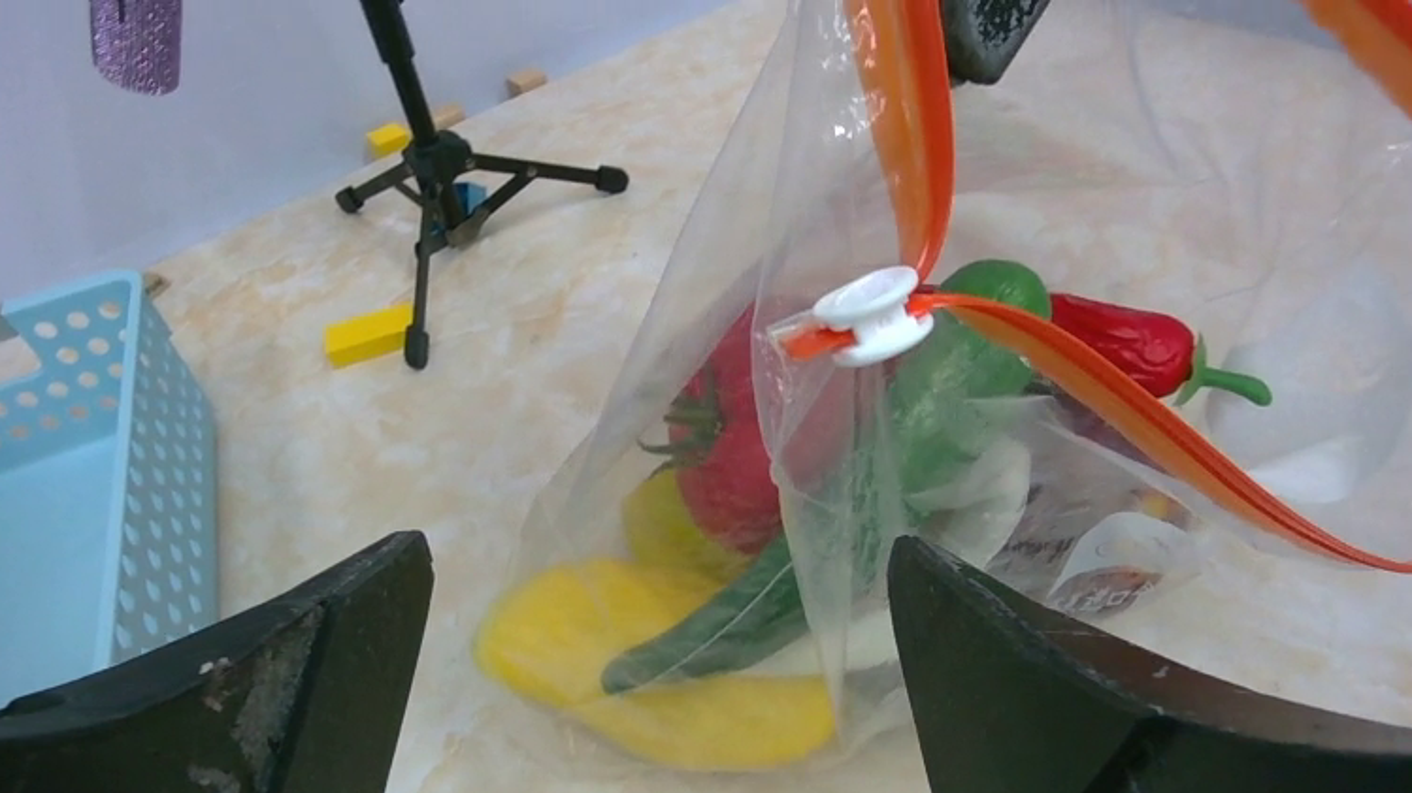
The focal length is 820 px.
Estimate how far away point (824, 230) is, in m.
0.126
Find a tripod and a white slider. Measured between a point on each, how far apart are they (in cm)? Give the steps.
Tripod: pixel (436, 159), depth ~ 45.9 cm
White slider: pixel (864, 306), depth ~ 12.0 cm
Offset across the image ~ 21.1 cm
Depth offset = 45.9 - 12.0 = 33.9 cm
Straight-line distance = sqrt(offset across the image**2 + depth offset**2) = sqrt(21.1**2 + 33.9**2) = 39.9 cm
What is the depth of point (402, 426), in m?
0.413
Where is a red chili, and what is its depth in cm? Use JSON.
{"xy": [1147, 343], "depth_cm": 21.9}
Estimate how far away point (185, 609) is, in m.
0.312
